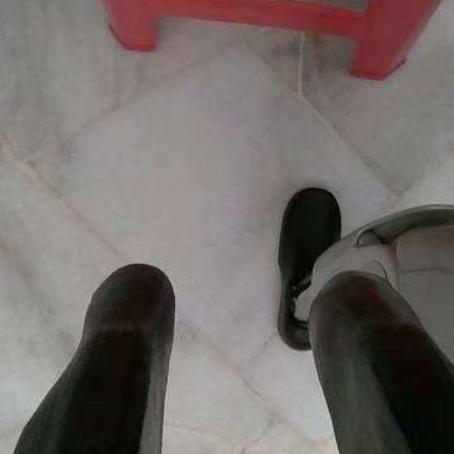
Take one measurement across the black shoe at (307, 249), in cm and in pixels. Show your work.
Real size ≈ 19.7 cm
Edges: (291, 347), (317, 189)
Apparent size = √((317 - 291)² + (347 - 189)²) = 160 px
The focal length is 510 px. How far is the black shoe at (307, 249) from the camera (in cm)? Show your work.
Depth = focal length × real size / apparent size = 510 × 19.7 / 160 = 62.8 cm
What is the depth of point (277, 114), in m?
0.61
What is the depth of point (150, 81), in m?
0.62
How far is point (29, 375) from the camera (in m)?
0.69
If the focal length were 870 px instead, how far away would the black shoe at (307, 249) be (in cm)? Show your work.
Depth = focal length × real size / apparent size = 870 × 19.7 / 160 = 107.1 cm
